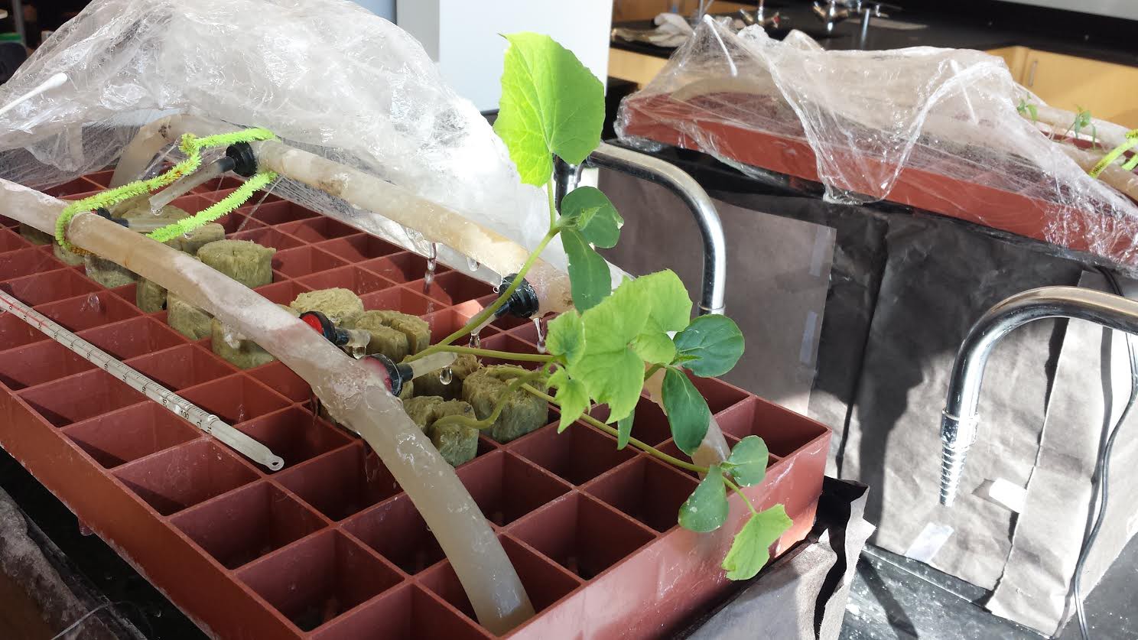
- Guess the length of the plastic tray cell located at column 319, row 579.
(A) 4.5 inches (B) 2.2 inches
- (B)
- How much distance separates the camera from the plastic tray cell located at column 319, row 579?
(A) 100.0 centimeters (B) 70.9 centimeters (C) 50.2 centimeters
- (C)
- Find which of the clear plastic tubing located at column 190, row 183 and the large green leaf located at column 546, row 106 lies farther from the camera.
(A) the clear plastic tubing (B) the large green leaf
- (A)
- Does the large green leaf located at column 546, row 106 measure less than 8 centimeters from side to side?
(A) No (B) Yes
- (B)
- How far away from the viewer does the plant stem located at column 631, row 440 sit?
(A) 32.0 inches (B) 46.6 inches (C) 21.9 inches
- (C)
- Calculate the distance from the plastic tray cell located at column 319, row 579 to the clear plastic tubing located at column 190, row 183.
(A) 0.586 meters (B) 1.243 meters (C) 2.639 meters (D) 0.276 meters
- (D)
